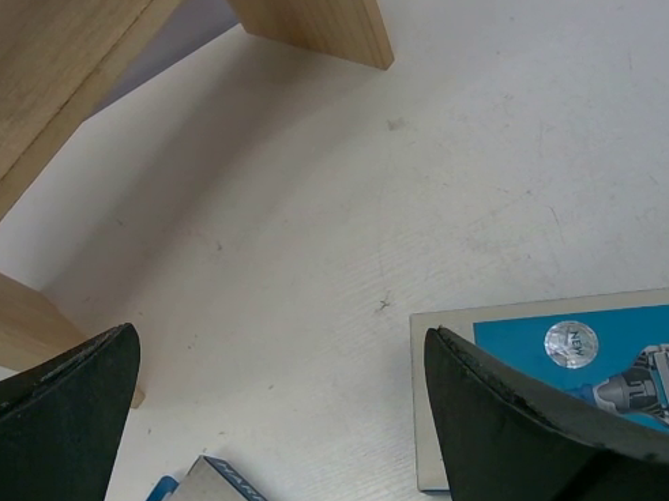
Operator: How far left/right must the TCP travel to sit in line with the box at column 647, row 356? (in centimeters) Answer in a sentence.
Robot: I need to move sideways to line up with the box at column 647, row 356, and the move is 19.7 centimeters right.
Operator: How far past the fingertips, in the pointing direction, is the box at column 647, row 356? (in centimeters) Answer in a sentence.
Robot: Ignoring sideways offset, the box at column 647, row 356 is ahead of the fingertips along the gripper's axis by 7.3 centimeters.
